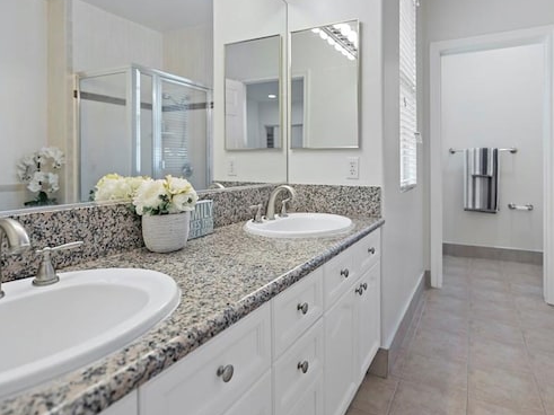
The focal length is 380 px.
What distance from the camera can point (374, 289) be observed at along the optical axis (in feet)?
5.70

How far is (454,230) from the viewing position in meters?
4.36

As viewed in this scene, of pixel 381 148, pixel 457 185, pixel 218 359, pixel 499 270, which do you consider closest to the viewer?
pixel 218 359

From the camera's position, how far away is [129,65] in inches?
44.5

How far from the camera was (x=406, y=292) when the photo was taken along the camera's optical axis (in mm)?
2498

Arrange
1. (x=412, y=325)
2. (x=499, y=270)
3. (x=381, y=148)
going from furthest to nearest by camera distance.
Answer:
1. (x=499, y=270)
2. (x=412, y=325)
3. (x=381, y=148)

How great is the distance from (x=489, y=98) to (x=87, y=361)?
15.4 feet

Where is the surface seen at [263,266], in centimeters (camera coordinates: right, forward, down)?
(-3, 101, 16)

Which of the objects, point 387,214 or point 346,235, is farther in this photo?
point 387,214

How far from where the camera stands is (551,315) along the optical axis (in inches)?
100

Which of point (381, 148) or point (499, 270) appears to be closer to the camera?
point (381, 148)

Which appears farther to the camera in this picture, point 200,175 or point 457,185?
point 457,185

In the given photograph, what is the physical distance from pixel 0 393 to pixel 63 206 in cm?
65

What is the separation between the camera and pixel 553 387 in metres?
1.72

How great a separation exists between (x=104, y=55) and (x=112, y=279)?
1.98 feet

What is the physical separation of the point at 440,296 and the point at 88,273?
2828 mm

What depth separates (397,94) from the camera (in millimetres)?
2153

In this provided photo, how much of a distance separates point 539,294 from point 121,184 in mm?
3235

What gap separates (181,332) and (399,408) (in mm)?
1408

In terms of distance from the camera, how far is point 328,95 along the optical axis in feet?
6.53

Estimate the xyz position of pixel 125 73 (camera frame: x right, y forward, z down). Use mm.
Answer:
(-431, 1126, -384)

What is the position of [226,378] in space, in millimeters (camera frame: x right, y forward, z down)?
(-94, 721, 321)

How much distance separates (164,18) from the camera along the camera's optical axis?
4.13ft
